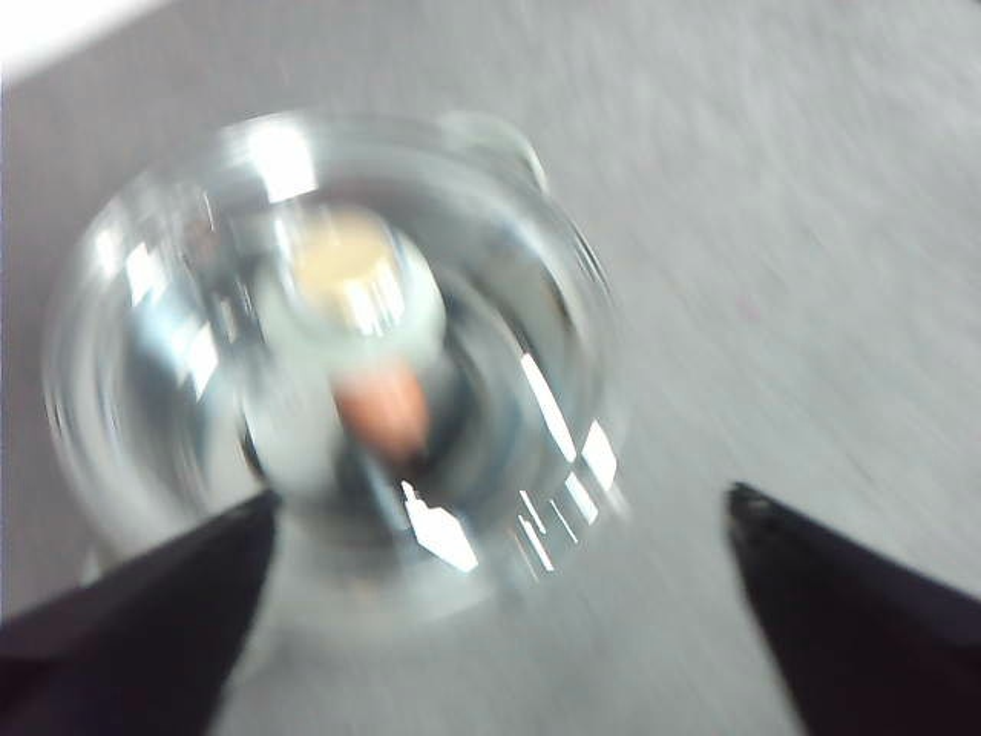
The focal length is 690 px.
Q: Would the lid at [506, 307] remain out ahead of the end effector after it moves 0.6 m forward? Reply YES or NO.
A: NO.
Q: how far forward along the tool axis is the orange-brown egg at [383, 413] relative to the finger tips
Roughly is fine. Tell me briefly.
A: That'd be 0.22 m.
Q: How far should the hand move laterally to line up with the orange-brown egg at [383, 413]? Roughly is fine. Tell me briefly.
A: Should be 0.06 m left.
